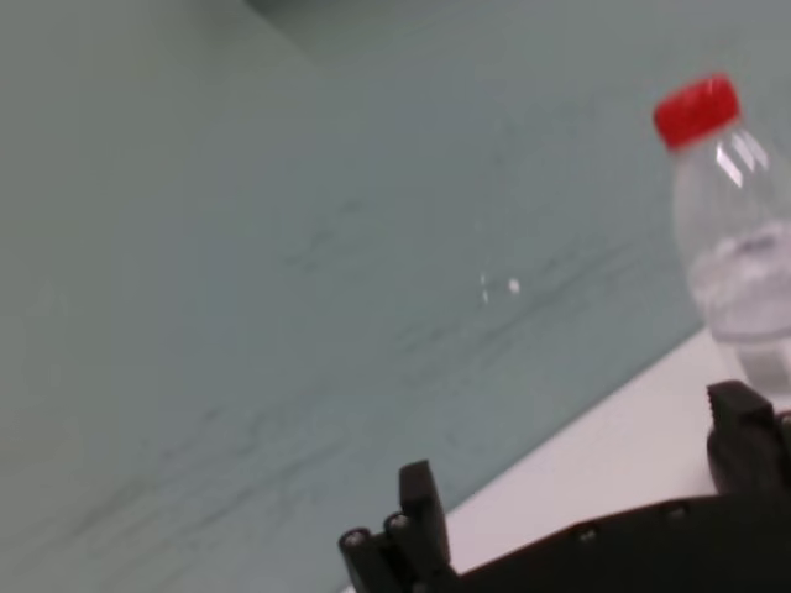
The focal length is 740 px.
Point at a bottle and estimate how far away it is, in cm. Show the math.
Pixel: (732, 188)
Endpoints: (709, 77), (769, 392)
Apparent size = √((769 - 709)² + (392 - 77)²) = 321 px
Physical size ≈ 13.4 cm
Distance from the camera = focal length × physical size / apparent size = 740 × 13.4 / 321 = 30.9 cm
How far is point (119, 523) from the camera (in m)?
0.506
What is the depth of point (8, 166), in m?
0.471
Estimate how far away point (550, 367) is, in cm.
61.2
